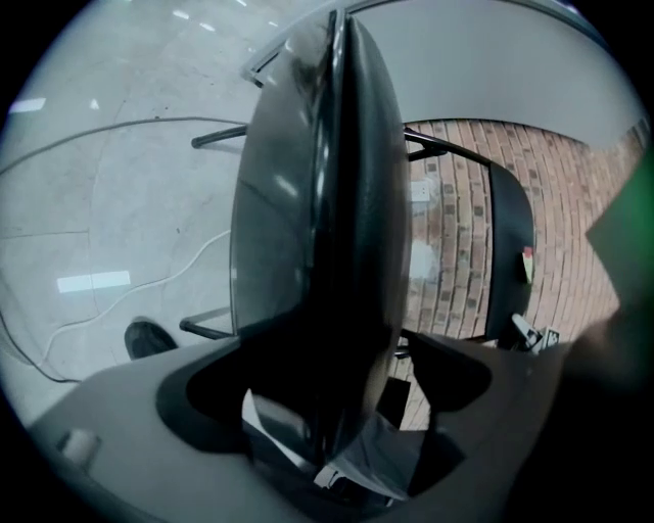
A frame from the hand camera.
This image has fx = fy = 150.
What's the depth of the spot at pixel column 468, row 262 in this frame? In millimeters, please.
414 millimetres
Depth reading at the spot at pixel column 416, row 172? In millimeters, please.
486 millimetres
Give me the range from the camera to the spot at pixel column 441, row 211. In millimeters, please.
451 millimetres
